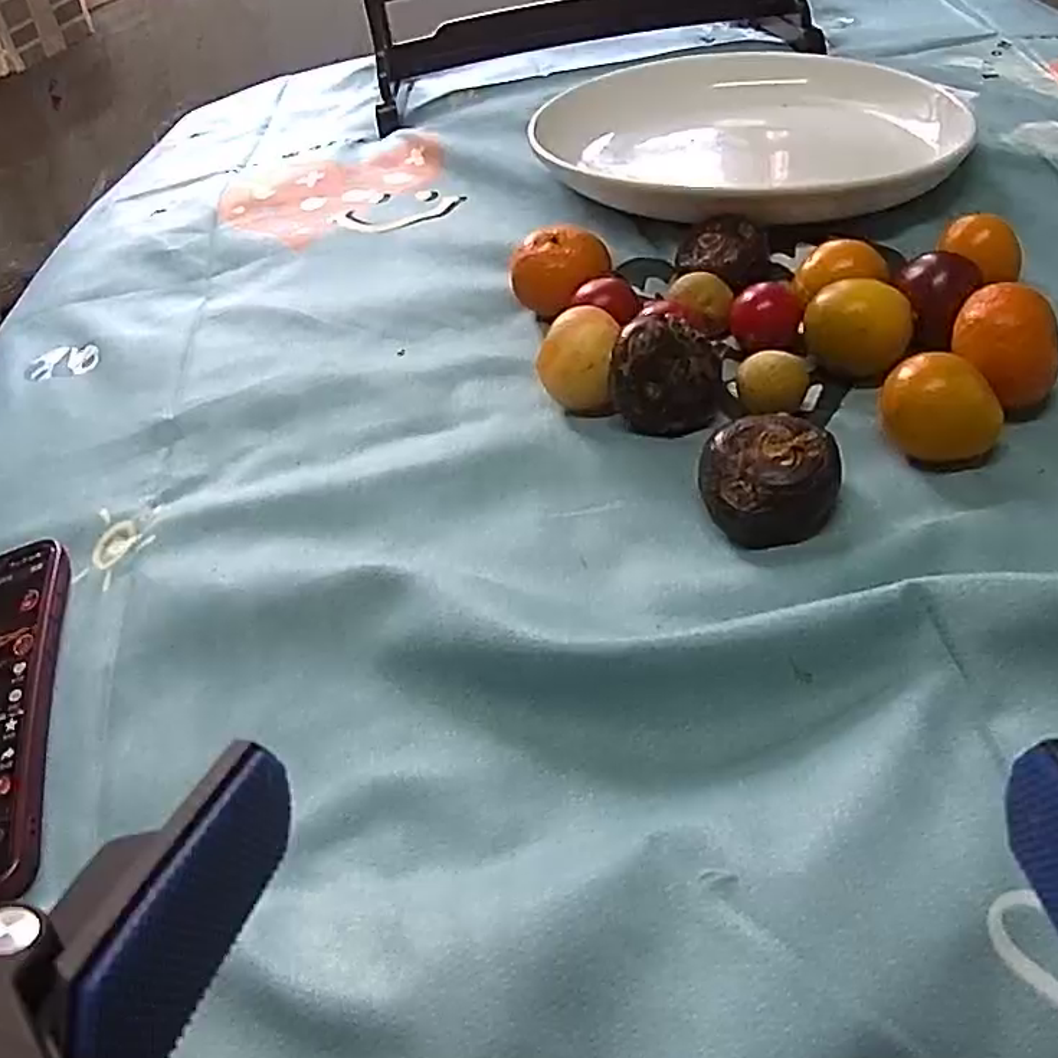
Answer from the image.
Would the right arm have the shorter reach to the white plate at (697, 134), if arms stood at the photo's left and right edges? Yes.
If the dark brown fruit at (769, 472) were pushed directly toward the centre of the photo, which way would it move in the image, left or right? Left.
